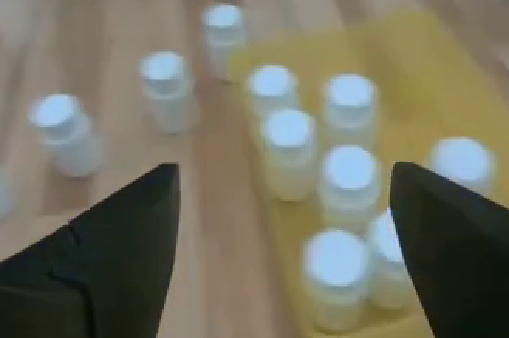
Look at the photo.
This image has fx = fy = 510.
The maximum extent of the bottle at column 58, row 116 is roughly 8 centimetres.
Measured across, the cap at column 336, row 256 comes to 4 centimetres.
Relative to the camera, the bottle at column 58, row 116 sits at a depth of 40 centimetres.
The real width of the bottle at column 58, row 116 is roughly 4 centimetres.
The cap at column 336, row 256 lies at roughly 29 centimetres from the camera.
Judging by eye, the tray at column 443, row 101 is 45 centimetres from the camera.
